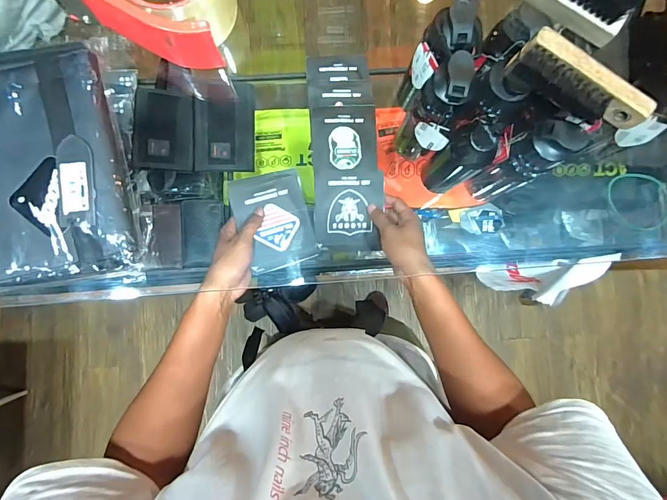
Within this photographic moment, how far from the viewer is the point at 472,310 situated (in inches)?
60.29

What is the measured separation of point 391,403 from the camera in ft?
1.231

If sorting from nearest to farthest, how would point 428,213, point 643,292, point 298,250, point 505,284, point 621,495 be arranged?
point 621,495, point 298,250, point 428,213, point 505,284, point 643,292

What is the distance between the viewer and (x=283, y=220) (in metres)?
0.578

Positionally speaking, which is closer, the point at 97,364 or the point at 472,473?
the point at 472,473

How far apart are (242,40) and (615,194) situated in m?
1.394

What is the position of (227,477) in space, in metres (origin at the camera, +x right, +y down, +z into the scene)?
(-0.085, 0.182, 0.300)

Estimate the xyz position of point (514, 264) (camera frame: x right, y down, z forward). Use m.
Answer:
(0.549, 0.045, 1.132)

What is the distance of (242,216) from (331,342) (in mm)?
230

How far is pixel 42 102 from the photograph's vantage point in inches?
12.37

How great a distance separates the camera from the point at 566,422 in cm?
35.9

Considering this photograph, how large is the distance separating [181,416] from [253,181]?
33.0 cm

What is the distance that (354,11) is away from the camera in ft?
5.181

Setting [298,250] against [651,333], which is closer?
[298,250]

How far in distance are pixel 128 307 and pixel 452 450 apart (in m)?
1.412

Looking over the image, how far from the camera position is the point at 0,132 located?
312 millimetres

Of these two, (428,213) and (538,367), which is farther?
(538,367)

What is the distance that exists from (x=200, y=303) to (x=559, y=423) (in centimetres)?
42.5

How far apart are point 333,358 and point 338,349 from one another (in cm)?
2.6

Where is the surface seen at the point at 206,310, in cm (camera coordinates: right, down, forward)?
(-16.8, 8.0, 49.5)

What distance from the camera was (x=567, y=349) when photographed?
149.6cm

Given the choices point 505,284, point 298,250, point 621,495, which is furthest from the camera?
point 505,284

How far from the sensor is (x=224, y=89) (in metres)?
0.606
